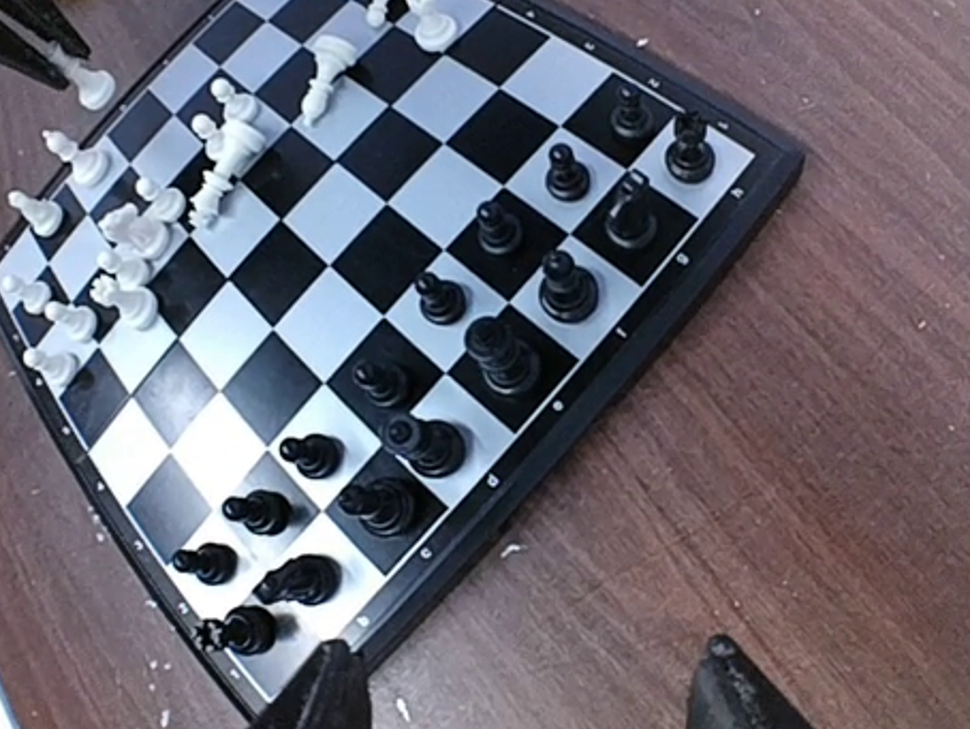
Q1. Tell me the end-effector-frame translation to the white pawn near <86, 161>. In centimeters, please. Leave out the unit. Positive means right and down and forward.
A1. -20.6, -2.0, +23.8

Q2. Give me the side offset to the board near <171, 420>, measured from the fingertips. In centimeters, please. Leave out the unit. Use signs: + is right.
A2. -13.3

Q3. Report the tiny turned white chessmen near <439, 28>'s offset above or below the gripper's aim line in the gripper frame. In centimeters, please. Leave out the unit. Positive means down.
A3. -6.9

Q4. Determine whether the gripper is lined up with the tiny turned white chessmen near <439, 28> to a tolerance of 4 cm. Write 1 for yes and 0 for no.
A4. 0

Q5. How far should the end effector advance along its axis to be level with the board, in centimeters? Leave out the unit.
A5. 15.0

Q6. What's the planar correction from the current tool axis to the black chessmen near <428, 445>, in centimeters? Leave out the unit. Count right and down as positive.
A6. -2.7, +4.3

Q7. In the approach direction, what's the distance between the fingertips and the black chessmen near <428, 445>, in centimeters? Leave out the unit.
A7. 11.4

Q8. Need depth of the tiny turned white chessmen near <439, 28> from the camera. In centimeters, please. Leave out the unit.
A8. 28.6

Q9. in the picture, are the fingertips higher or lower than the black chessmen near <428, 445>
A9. lower

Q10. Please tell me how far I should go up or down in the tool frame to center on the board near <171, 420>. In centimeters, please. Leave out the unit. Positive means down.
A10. +6.2

